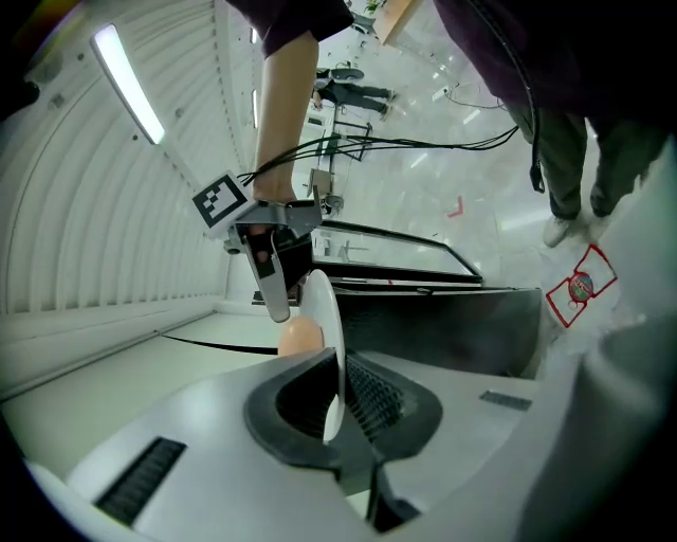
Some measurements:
Is the point at column 225, row 344 nearer than 90 cm to the camera or not? True or false? False
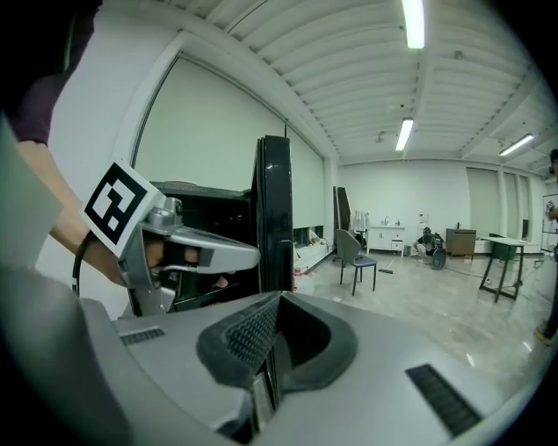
Is the point at column 351, row 127 nearer than 500 cm to the camera or not? True or false? True
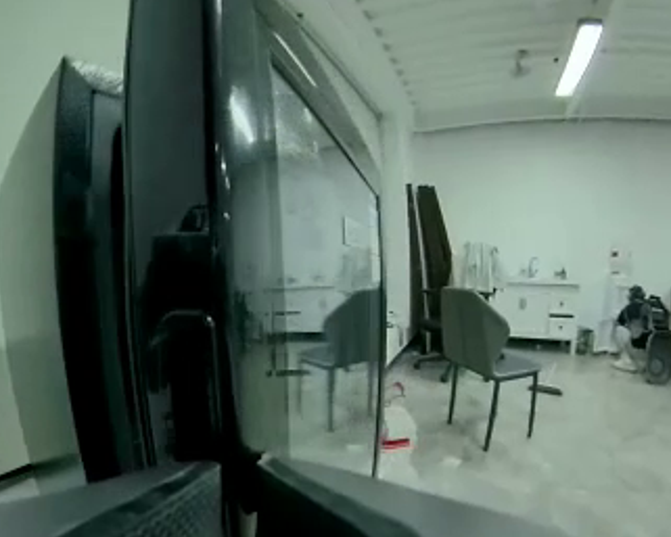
Is the fridge door at pixel column 182, row 180 nearer than 6 cm to the camera or not? True or false? False
